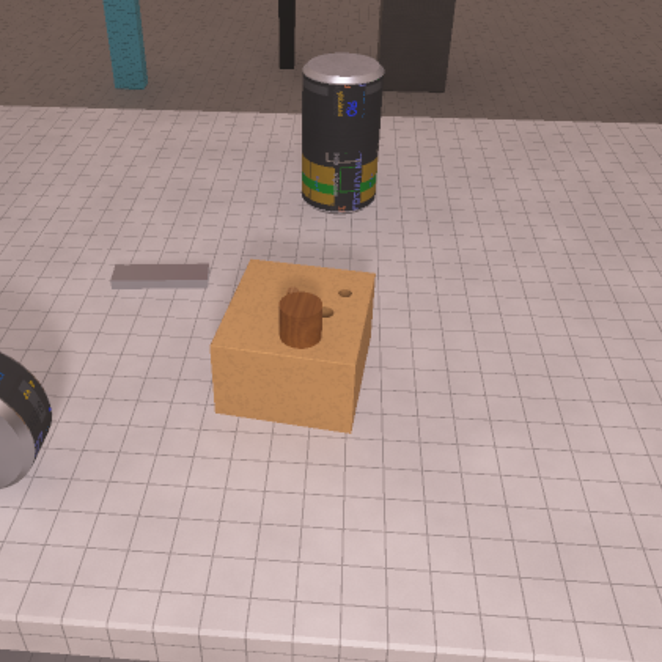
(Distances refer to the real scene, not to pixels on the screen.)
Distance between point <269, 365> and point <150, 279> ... 173 millimeters
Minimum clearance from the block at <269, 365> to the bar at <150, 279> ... 55 millimeters
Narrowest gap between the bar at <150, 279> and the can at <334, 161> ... 126 millimeters
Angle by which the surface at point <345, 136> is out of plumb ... 0°
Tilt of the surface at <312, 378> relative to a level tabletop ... 90°
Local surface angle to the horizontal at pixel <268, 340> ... 0°
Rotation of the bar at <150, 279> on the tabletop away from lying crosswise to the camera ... 4°
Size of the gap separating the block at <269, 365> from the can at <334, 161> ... 160 millimeters
